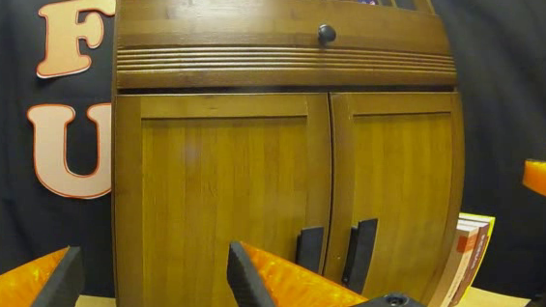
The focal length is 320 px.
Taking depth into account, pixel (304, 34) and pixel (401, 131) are 222 millimetres apart.
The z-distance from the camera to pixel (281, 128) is 402 millimetres.
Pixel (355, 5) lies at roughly 441 millimetres from the camera.
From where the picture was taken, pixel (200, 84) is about 365 millimetres away.
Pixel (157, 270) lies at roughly 360 millimetres from the camera.
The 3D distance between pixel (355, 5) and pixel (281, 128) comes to 264 millimetres.
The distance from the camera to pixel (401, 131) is 459 millimetres.
